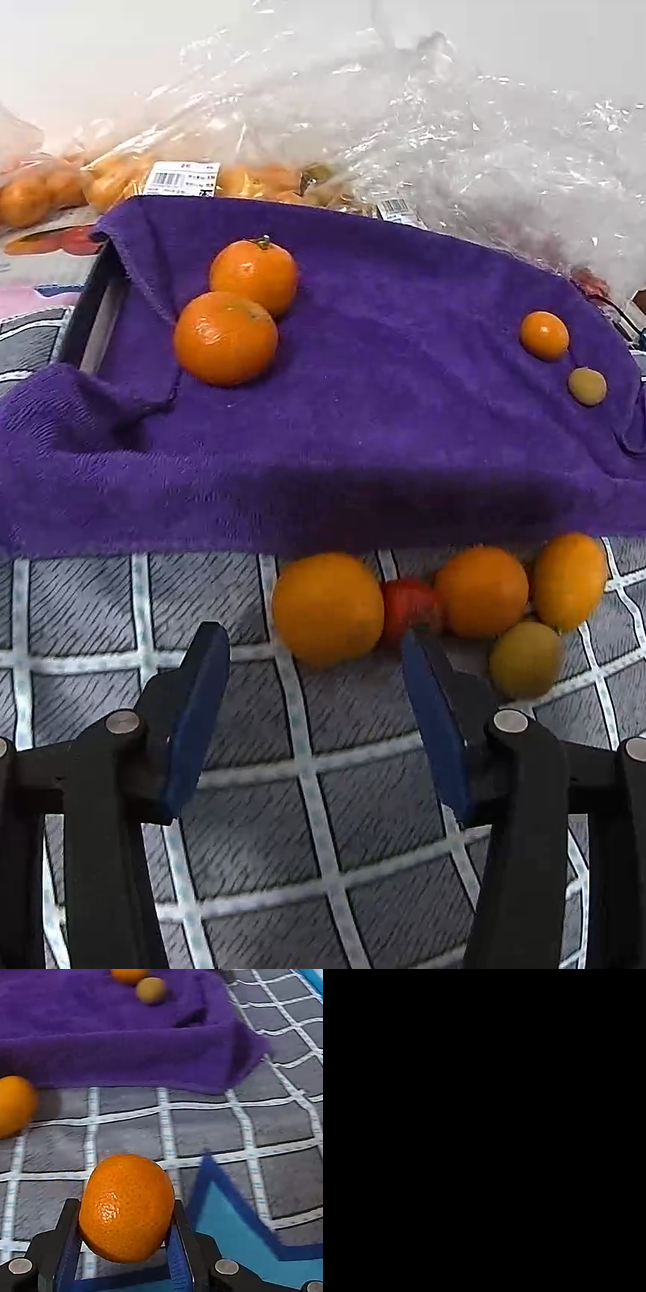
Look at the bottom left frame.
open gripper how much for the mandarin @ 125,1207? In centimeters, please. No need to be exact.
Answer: 3 cm
